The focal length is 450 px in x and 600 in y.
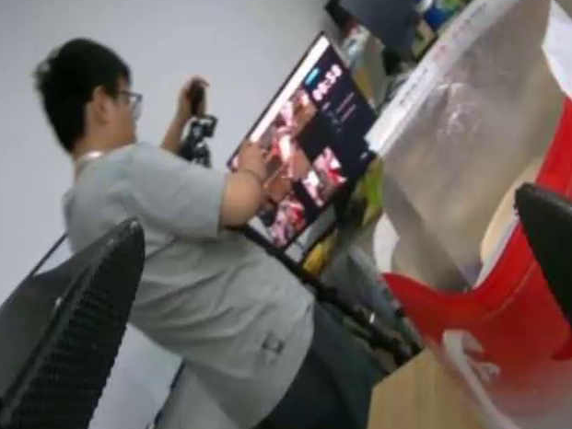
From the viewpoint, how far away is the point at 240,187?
0.971 metres

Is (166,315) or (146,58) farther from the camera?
(146,58)

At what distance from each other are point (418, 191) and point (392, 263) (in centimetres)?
16.5

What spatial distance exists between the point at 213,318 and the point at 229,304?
1.73 inches

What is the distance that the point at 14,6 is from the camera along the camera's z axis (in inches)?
122.60

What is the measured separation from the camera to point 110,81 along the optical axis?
107.9 cm

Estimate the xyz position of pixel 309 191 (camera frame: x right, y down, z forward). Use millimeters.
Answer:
(86, -64, 1635)

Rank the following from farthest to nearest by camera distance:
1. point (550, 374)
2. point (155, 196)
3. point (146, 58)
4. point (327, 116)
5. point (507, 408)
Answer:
point (146, 58) > point (327, 116) > point (155, 196) > point (507, 408) > point (550, 374)

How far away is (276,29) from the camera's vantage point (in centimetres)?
507.5

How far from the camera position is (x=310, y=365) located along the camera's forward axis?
106.6cm

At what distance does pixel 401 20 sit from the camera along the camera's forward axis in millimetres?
2017

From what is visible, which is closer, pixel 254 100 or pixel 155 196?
pixel 155 196

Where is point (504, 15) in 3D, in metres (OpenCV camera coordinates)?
(0.276, -0.188, 0.545)

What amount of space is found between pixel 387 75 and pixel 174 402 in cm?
187.3

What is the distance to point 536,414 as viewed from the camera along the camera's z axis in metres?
0.413

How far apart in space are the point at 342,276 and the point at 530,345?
4.422 feet

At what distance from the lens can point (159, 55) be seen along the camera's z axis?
3.854 m

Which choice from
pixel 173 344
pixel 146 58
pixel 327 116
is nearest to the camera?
pixel 173 344

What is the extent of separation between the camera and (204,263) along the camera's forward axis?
40.24 inches

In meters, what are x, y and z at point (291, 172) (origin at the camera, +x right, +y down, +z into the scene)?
(0.023, -0.115, 1.649)

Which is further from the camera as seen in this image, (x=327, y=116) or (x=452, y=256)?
(x=327, y=116)

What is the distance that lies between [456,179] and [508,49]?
0.151 m

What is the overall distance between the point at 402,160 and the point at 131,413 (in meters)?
2.176
